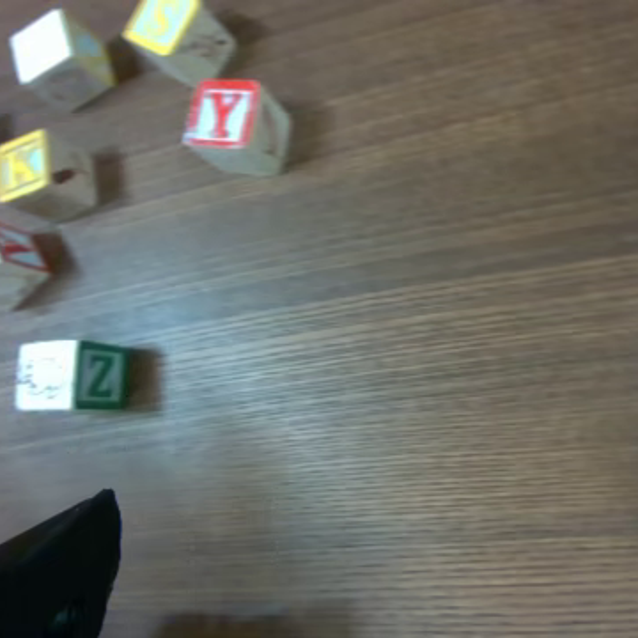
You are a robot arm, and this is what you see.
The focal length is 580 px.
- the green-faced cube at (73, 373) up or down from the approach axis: down
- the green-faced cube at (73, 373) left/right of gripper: left
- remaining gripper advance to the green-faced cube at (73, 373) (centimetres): 13
